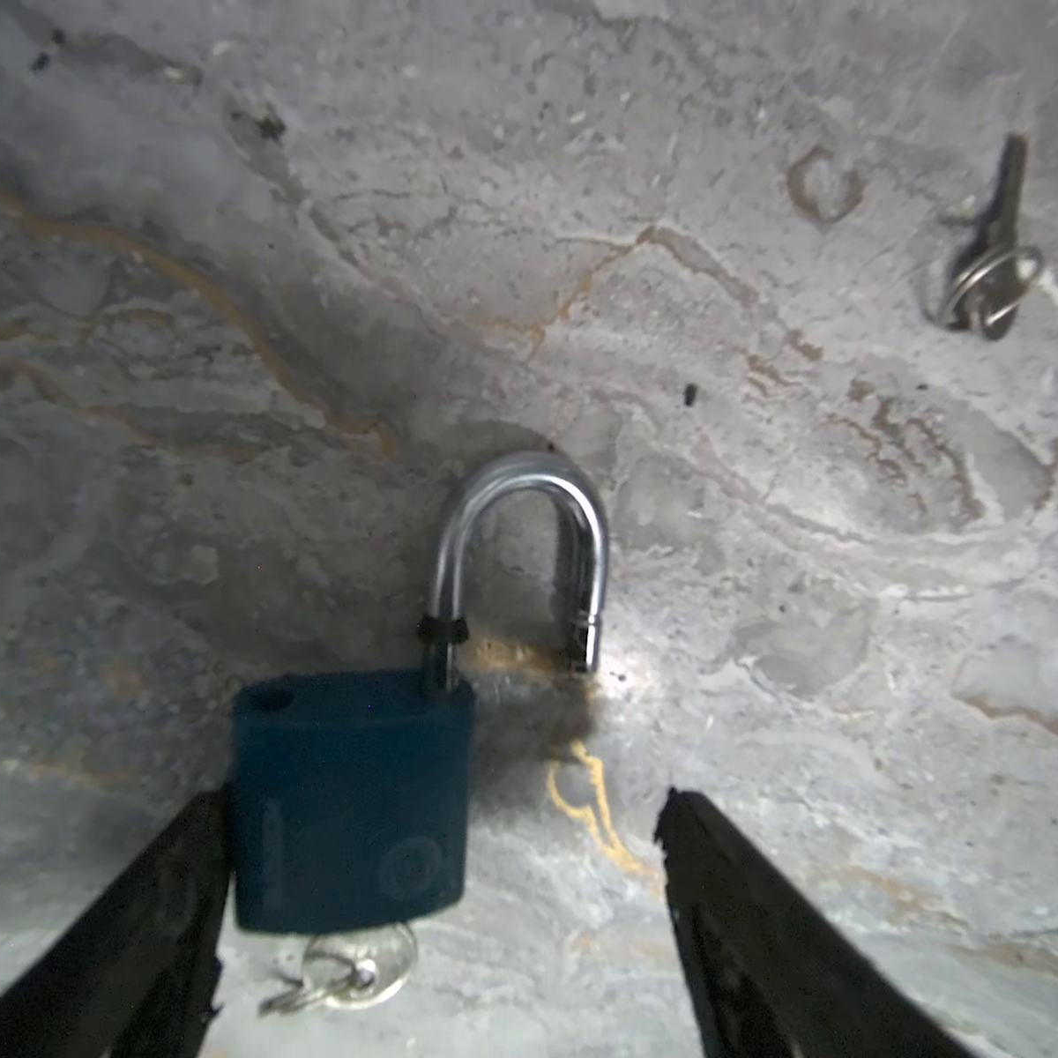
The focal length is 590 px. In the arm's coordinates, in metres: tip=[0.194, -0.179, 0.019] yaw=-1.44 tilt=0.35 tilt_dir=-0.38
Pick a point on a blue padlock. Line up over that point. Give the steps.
Blue padlock: pixel (348, 805)
Spot straight below the gripper: (446, 838)
Error right in the image ≈ -0.015 m
Error up in the image ≈ 0.008 m
Image right, in the arm's axes = (cos(yaw), sin(yaw)) = (cos(-1.44), sin(-1.44)) = (0.130, -0.991)
Image up, in the arm's axes = (-sin(yaw), cos(yaw)) = (0.991, 0.130)
Move = error right × image right + error up × image up = -0.015 × (0.130, -0.991) + 0.008 × (0.991, 0.130) = (0.006, 0.016) m
Target = tip + move = (0.194, -0.179) + (0.006, 0.016) = (0.200, -0.163) m
Length of the move = √(0.006² + 0.016²) = 0.017 m
Lined up to begin with (within 0.02 m)? 0.017 < 0.02, so yes
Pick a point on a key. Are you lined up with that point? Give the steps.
Key: pixel (353, 975)
Spot straight below the gripper: (446, 838)
Error right in the image ≈ -0.016 m
Error up in the image ≈ -0.034 m
Image right, in the arm's axes = (cos(yaw), sin(yaw)) = (cos(-1.44), sin(-1.44)) = (0.130, -0.991)
Image up, in the arm's axes = (-sin(yaw), cos(yaw)) = (0.991, 0.130)
Move = error right × image right + error up × image up = -0.016 × (0.130, -0.991) + (-0.034) × (0.991, 0.130) = (-0.036, 0.011) m
Target = tip + move = (0.194, -0.179) + (-0.036, 0.011) = (0.158, -0.168) m
Length of the move = √((-0.036)² + 0.011²) = 0.038 m
Lined up (within 0.02 m)? 0.038 ≥ 0.02, so no
